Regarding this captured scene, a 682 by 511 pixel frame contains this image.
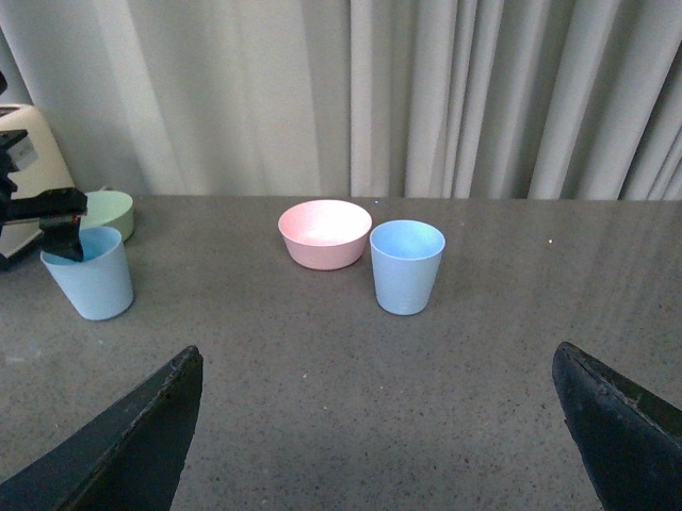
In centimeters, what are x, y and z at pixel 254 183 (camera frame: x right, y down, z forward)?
(-15.1, -13.3, 73.6)

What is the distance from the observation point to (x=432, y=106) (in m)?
0.609

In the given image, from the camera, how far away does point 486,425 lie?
350 millimetres

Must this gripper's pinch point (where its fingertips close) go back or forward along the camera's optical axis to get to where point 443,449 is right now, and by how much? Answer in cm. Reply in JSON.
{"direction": "forward", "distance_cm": 23.1}

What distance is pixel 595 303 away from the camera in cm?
48.0

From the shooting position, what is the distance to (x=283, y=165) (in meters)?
0.703

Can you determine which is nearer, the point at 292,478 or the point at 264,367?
the point at 292,478

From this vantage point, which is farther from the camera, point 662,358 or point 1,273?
point 1,273

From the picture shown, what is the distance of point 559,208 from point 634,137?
14.0cm

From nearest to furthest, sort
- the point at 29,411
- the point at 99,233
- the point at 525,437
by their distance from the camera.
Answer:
the point at 525,437 → the point at 29,411 → the point at 99,233

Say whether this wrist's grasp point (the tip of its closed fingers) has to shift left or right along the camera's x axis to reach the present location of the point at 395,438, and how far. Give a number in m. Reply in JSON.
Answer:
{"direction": "right", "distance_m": 0.036}

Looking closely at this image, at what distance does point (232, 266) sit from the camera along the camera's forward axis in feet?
1.806

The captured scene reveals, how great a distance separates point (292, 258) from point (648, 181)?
0.570 m

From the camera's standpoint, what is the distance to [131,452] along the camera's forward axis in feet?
0.232

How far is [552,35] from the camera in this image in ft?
1.931

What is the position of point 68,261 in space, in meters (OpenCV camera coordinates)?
(-0.282, 0.001, 0.435)

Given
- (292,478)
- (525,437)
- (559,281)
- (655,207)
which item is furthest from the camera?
(655,207)

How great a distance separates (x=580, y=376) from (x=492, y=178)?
66.7 cm

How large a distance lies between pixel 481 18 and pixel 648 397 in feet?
1.914

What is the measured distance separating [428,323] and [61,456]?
415 millimetres

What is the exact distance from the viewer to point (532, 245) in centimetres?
58.8

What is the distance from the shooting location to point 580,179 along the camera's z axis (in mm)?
701

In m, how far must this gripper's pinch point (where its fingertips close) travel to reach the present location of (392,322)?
0.363

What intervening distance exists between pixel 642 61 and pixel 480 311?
42.3 centimetres

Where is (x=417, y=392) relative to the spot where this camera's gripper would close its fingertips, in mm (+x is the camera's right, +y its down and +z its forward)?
(60, 96, 279)

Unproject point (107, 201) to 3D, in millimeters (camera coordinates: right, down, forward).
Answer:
(-356, -90, 641)

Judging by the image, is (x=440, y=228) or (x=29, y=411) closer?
(x=29, y=411)
